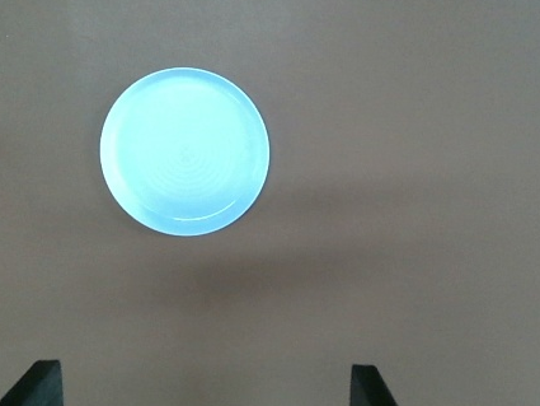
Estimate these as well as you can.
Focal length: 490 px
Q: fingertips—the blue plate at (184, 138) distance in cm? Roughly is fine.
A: approx. 41cm
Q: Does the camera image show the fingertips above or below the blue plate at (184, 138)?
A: below
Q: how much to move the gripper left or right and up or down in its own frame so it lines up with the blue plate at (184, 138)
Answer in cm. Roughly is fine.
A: left: 5cm and up: 8cm
